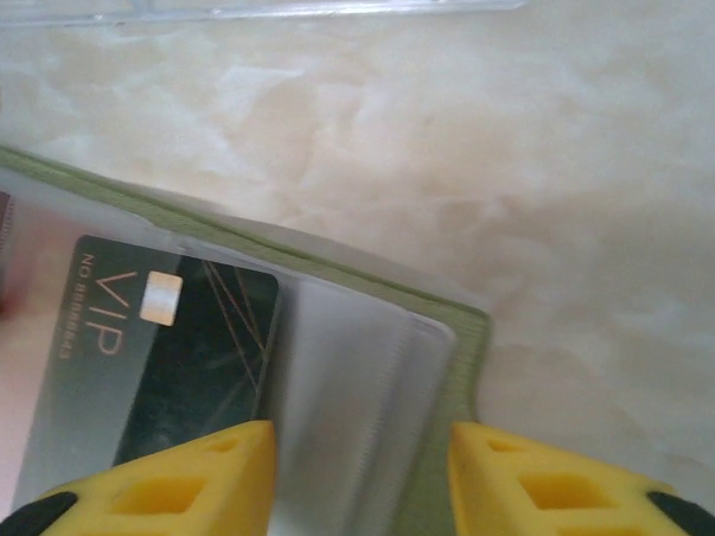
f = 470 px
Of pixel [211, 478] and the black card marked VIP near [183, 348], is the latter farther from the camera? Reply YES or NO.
YES

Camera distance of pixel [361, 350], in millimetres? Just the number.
110

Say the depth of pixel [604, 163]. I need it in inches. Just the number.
4.0

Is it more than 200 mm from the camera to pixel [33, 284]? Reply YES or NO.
NO

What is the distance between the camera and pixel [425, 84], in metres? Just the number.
0.110

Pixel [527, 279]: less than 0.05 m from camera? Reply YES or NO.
NO

